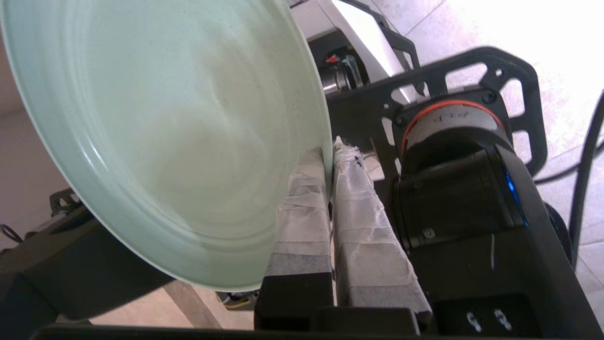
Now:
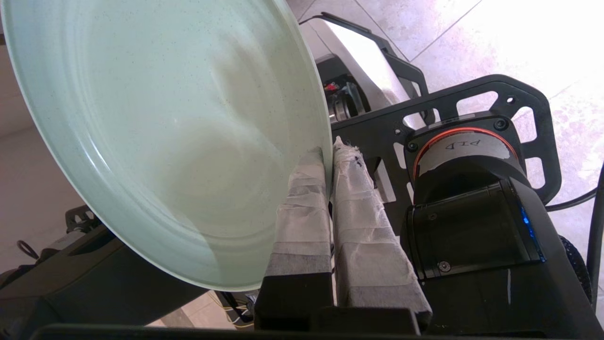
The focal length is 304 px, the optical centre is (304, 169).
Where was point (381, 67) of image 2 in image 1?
[378, 40]
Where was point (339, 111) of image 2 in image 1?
[340, 81]
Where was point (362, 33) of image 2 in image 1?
[361, 9]
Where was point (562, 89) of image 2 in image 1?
[537, 61]
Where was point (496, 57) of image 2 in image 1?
[479, 33]
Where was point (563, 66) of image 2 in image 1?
[536, 41]
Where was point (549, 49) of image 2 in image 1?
[525, 25]
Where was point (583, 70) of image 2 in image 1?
[553, 44]
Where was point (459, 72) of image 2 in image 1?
[447, 46]
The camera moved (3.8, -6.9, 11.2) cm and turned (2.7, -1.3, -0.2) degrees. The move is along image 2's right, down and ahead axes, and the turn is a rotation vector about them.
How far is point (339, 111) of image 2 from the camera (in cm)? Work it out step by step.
Match in image 1: (340, 81)
Lens distortion: small
Corrected for the turn = (340, 81) rotated by (-2.7, 1.3, 0.2) degrees = (347, 96)
Parallax in y = 96 - 111 = -15 px
Pixels from centre = 96 - 169 = -73 px
Depth = (focal length · move down - pixels from centre · move ahead) / parallax = (304 · (-6.9) - (-73) · 11.2) / (-15) = (-2097.6 - (-817.6)) / (-15) = -1280 / (-15) = 85.3 cm
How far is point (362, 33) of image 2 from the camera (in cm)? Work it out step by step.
Match in image 1: (361, 9)
Lens distortion: small
Corrected for the turn = (361, 9) rotated by (-2.7, 1.3, 0.2) degrees = (367, 26)
Parallax in y = 26 - 33 = -7 px, too small to triangulate
Depth by eye ≈ 68.3 cm
